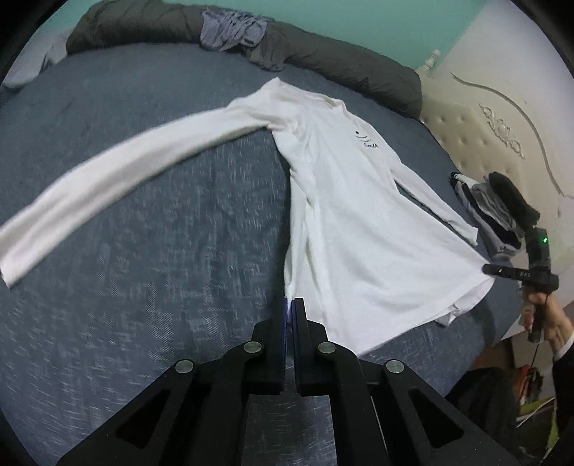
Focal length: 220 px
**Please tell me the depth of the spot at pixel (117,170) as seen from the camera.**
7 inches

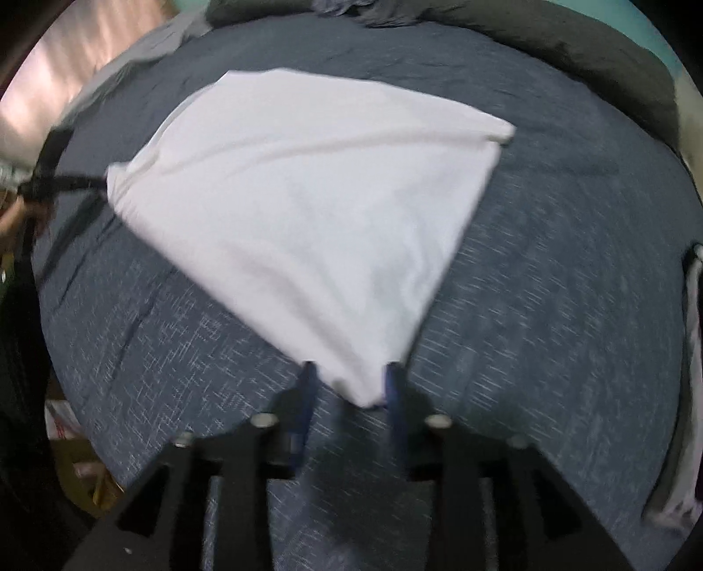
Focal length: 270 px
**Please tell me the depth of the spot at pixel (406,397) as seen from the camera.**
4 inches

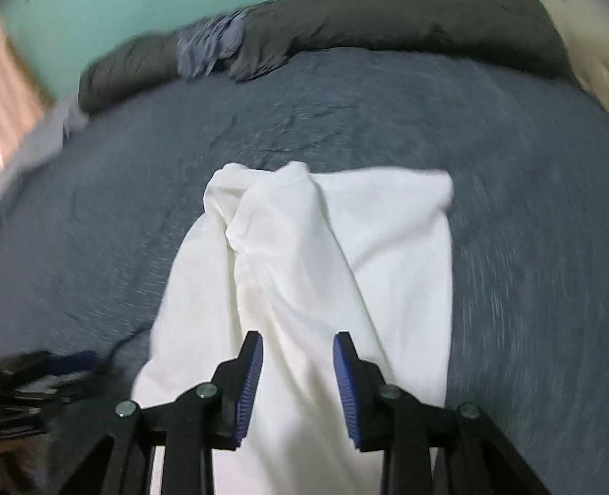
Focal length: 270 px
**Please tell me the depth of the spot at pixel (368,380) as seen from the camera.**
3 inches

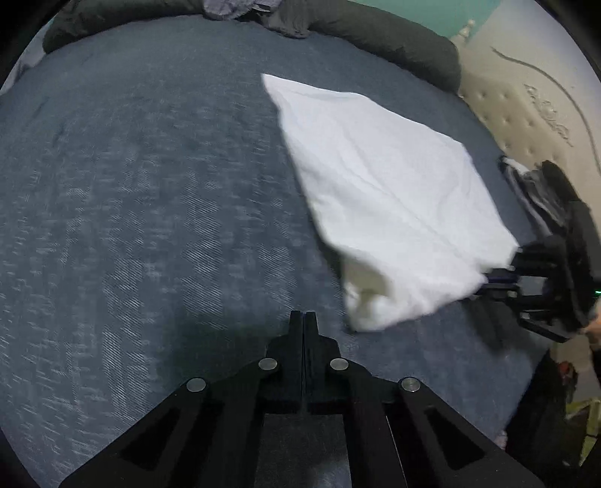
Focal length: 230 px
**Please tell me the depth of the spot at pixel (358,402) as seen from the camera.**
2 inches

